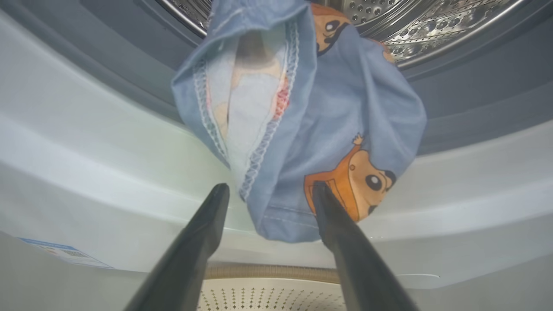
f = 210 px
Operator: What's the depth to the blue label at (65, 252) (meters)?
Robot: About 0.242 m
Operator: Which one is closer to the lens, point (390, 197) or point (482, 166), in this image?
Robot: Point (482, 166)
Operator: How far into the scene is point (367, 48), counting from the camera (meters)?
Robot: About 0.100 m
